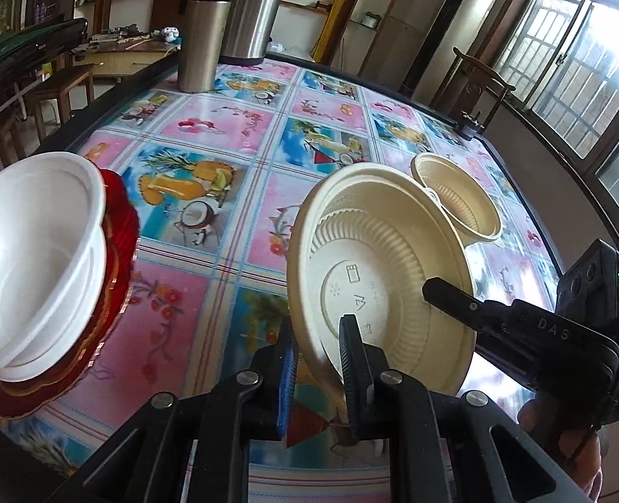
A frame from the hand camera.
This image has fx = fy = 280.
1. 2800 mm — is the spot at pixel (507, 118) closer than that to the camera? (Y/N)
Y.
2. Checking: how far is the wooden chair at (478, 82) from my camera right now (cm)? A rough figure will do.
127
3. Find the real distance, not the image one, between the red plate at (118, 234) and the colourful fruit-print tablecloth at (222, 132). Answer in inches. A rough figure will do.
8
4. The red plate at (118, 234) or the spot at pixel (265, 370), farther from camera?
red plate at (118, 234)
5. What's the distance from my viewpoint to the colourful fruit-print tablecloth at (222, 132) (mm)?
313
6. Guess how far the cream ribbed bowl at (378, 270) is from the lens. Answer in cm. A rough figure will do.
18
